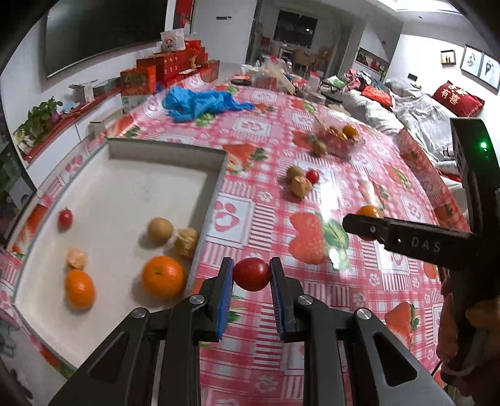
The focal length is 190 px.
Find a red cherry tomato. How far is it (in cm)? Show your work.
Position in the image: (250, 272)
Opposite edges: (251, 257), (251, 291)
Apparent span = 291 − 257 = 34 px
Actual span ≈ 2.1 cm
Depth = focal length × actual span ÷ apparent span = 190 × 2.1 ÷ 34 = 11.7 cm
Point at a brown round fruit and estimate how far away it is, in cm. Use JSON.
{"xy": [160, 229], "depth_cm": 17.2}
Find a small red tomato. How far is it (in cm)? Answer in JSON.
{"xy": [313, 176], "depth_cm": 27.5}
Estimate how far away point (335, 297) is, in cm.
18.0
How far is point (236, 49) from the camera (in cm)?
314.3
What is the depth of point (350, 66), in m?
2.993
